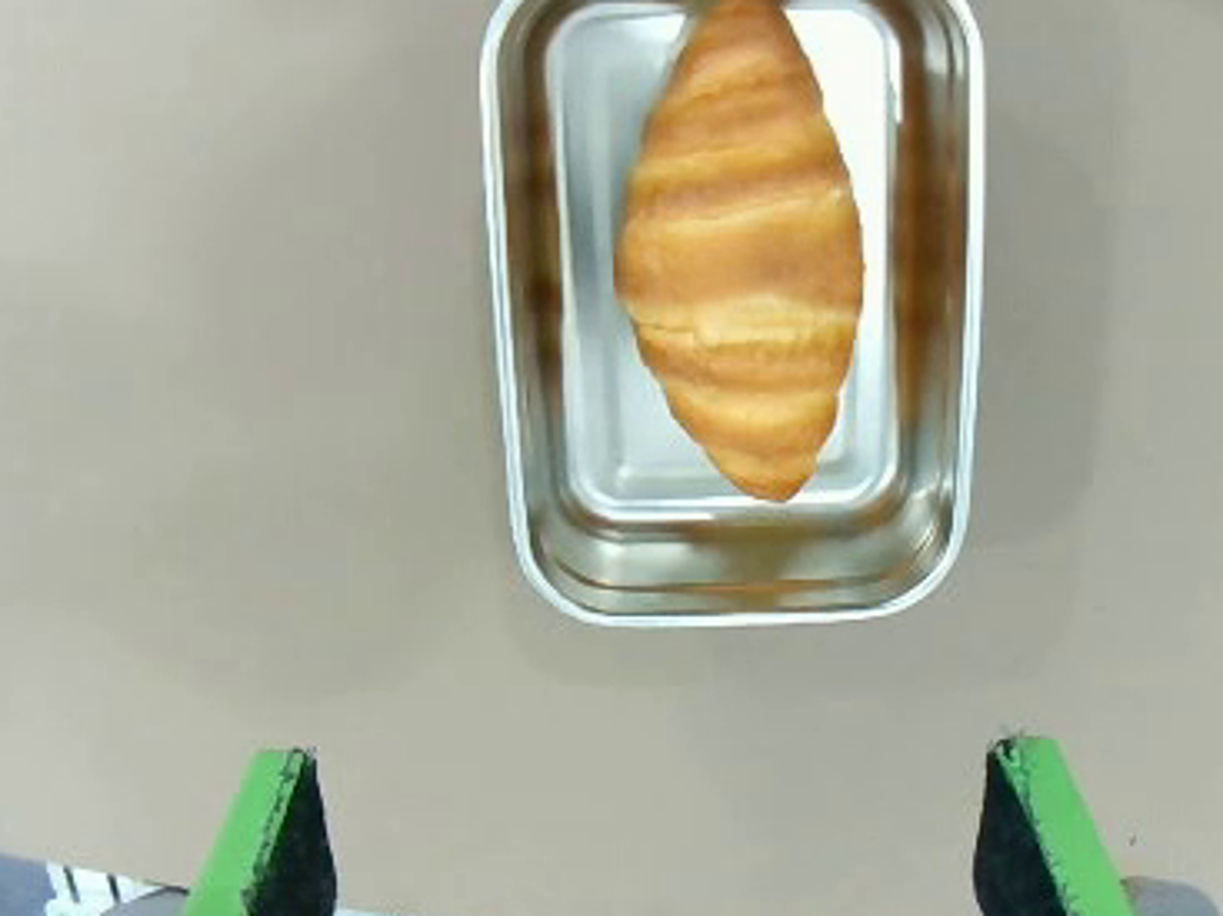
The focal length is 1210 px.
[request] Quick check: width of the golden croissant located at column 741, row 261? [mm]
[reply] 65 mm
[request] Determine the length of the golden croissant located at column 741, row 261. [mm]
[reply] 126 mm
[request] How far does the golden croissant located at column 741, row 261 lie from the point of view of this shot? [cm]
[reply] 31.1 cm
